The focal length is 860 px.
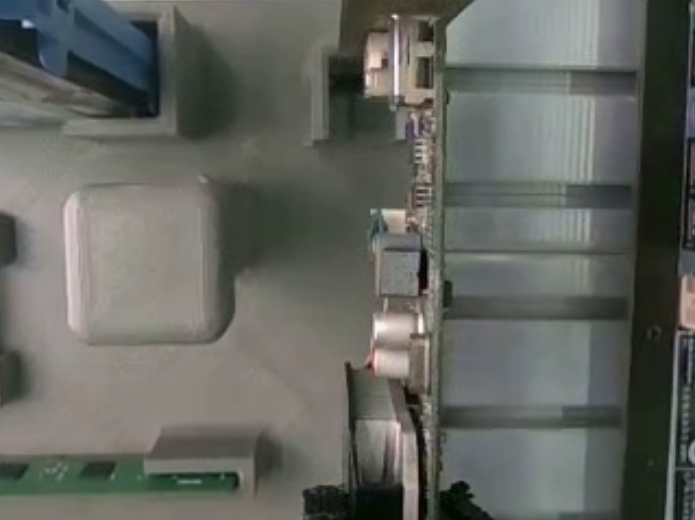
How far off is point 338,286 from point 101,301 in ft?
0.487

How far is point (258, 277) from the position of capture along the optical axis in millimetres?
294

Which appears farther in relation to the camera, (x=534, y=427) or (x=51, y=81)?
(x=534, y=427)

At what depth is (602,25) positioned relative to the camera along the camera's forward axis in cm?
29.5

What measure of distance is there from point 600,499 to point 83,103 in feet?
0.732

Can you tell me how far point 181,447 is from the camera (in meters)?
0.288

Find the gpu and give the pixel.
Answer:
[397, 292]

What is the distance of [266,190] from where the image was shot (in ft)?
0.956

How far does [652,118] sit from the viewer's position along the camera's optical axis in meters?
0.282

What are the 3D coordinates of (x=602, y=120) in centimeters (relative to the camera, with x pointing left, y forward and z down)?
(-8.9, 29.8, -4.9)

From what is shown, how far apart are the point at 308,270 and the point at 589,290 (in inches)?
3.93

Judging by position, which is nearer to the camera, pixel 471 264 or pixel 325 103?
pixel 325 103

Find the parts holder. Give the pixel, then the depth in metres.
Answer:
[288, 192], 0.292 metres

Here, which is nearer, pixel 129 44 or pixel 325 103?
pixel 129 44

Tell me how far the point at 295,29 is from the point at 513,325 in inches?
5.01

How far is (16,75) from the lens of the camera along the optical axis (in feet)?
0.553

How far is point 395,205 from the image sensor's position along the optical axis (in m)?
0.294

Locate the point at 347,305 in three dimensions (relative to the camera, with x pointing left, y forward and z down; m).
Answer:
(0.000, 0.297, 0.016)

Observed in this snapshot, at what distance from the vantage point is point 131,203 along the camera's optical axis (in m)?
0.152
